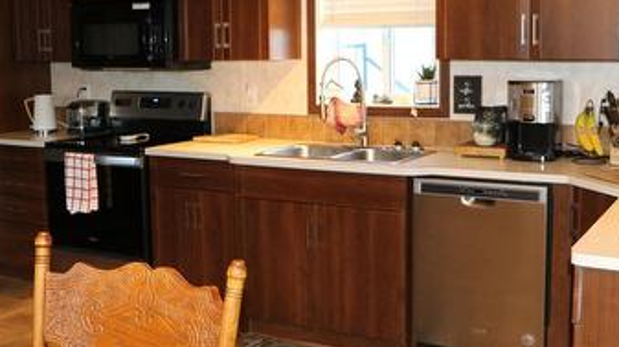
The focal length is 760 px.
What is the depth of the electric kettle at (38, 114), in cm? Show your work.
Endpoints: (43, 93), (43, 136)
True size ≈ 27.4 cm
Apparent size = 136 − 93 = 43 px
Distance from the camera = focal length × true size ÷ apparent size = 760 × 27.4 ÷ 43 = 484.3 cm
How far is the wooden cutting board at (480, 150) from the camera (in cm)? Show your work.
Endpoints: (454, 149), (506, 152)
True size ≈ 24.2 cm
Apparent size = √((506 − 454)² + (152 − 149)²) = 52 px
Distance from the camera = focal length × true size ÷ apparent size = 760 × 24.2 ÷ 52 = 353.7 cm
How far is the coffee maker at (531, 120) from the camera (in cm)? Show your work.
Endpoints: (534, 80), (534, 160)
True size ≈ 37.4 cm
Apparent size = 160 − 80 = 80 px
Distance from the camera = focal length × true size ÷ apparent size = 760 × 37.4 ÷ 80 = 355.3 cm
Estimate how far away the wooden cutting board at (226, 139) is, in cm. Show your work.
Endpoints: (193, 139), (258, 138)
True size ≈ 36.6 cm
Apparent size = √((258 − 193)² + (139 − 138)²) = 65 px
Distance from the camera = focal length × true size ÷ apparent size = 760 × 36.6 ÷ 65 = 427.9 cm
